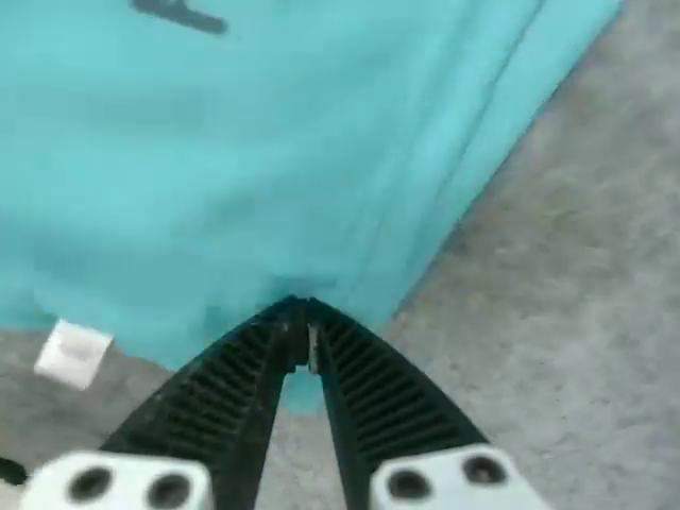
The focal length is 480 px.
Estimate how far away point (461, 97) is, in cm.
11.3
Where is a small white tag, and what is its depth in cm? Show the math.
Pixel: (72, 352)
Edges: (46, 342), (99, 366)
Size in the image = sqrt((99 - 46)**2 + (366 - 342)**2) = 58 px
True size ~ 1.8 cm
Distance = focal length * true size / size in the image = 480 * 1.8 / 58 = 14.9 cm
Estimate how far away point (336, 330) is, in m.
0.117
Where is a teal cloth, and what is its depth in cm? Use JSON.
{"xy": [266, 159], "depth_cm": 12.2}
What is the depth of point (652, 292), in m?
0.139
